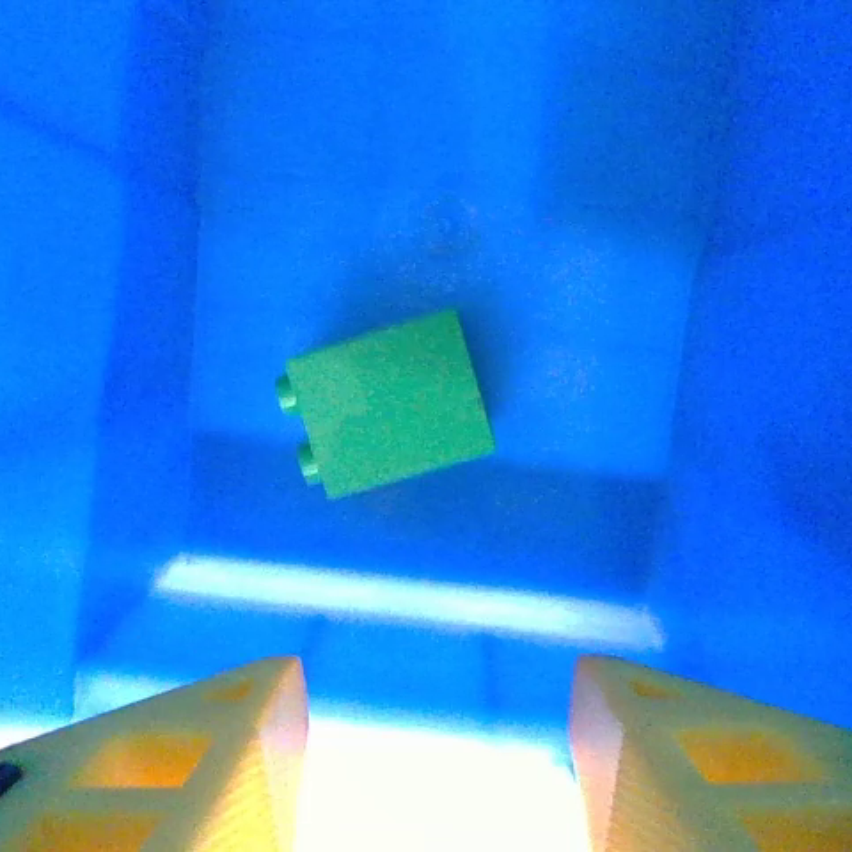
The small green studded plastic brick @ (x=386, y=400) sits three inches from the gripper's fingertips.
